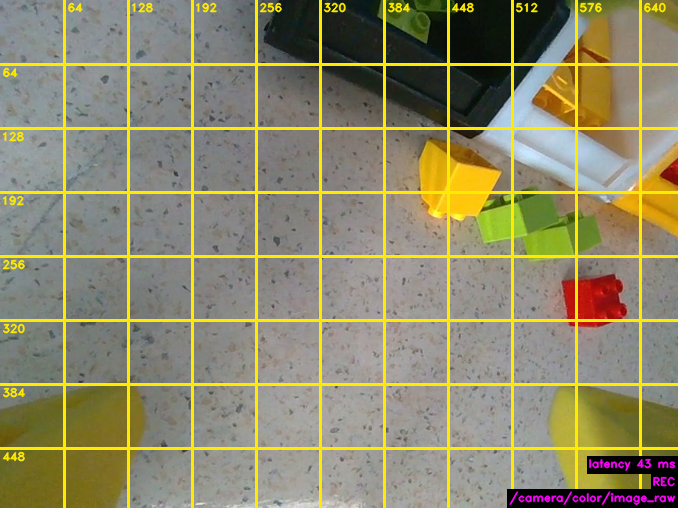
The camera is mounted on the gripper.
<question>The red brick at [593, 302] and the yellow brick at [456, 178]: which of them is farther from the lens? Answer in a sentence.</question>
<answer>Given the red brick at [593, 302] and the yellow brick at [456, 178], the farther one from the lens is the red brick.</answer>
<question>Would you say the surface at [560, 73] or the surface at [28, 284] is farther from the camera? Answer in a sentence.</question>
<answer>Between the surface at [560, 73] and the surface at [28, 284], the greater distance from the camera belongs to the surface at [560, 73].</answer>
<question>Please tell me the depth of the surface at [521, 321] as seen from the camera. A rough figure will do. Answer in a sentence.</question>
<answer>In camera coordinates, the surface at [521, 321] has a depth of 26 cm.</answer>
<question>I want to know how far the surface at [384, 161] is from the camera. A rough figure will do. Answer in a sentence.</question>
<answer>The surface at [384, 161] appears at a camera distance of 22 cm.</answer>
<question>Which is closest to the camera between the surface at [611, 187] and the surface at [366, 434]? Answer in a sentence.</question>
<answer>Depth-wise, of the surface at [611, 187] and the surface at [366, 434], the nearer is the surface at [366, 434].</answer>
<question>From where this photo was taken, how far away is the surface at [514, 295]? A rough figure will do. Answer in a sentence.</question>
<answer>The surface at [514, 295] has a depth from the camera of 26 cm.</answer>
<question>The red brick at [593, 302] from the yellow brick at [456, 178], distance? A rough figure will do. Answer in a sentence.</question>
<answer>The distance from the red brick at [593, 302] to the yellow brick at [456, 178] is 14 cm.</answer>
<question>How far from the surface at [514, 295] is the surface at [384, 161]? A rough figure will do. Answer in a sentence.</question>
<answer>From the surface at [384, 161] to the surface at [514, 295] it is 12 cm.</answer>
